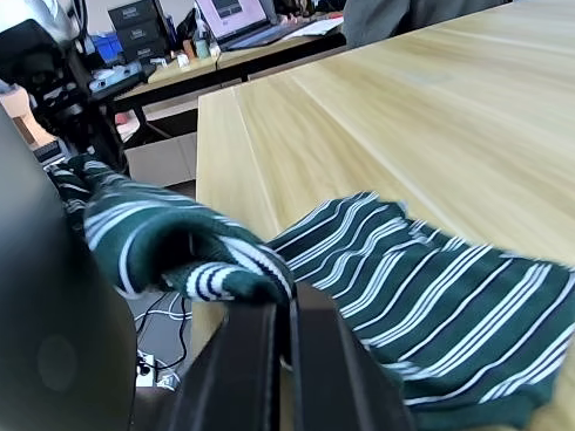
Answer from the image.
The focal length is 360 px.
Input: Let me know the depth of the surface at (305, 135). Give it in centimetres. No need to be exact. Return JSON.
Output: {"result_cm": 55}
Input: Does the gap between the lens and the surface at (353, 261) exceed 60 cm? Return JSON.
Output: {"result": false}
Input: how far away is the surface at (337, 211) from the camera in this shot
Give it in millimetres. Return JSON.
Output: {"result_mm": 330}
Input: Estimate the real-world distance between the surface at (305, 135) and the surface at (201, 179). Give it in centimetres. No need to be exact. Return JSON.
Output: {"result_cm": 17}
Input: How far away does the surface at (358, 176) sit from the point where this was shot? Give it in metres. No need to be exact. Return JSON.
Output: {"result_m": 0.41}
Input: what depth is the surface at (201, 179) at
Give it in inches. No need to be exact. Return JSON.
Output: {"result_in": 20}
